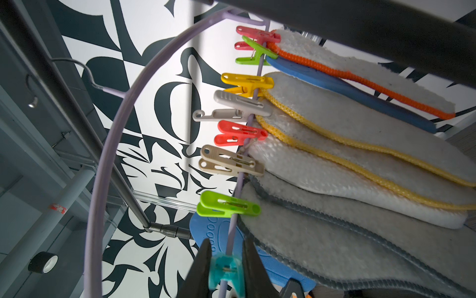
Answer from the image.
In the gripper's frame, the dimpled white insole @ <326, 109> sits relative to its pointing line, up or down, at 4.7 cm up.
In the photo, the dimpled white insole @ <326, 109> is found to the right of the gripper.
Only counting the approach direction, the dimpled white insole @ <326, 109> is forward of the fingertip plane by 10.8 cm.
